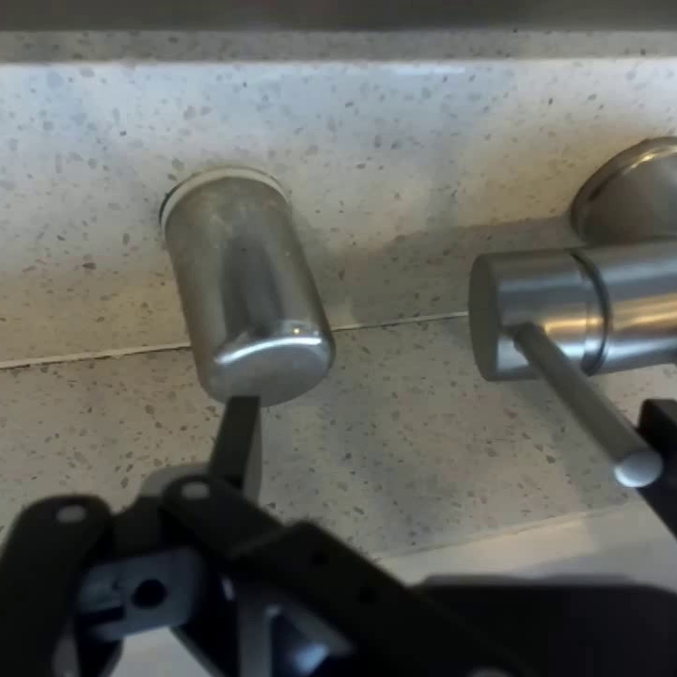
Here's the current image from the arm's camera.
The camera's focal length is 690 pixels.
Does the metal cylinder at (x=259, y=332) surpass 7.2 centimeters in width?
No

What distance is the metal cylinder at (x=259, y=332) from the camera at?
19.7 centimeters

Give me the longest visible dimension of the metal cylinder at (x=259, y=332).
7.8 centimeters

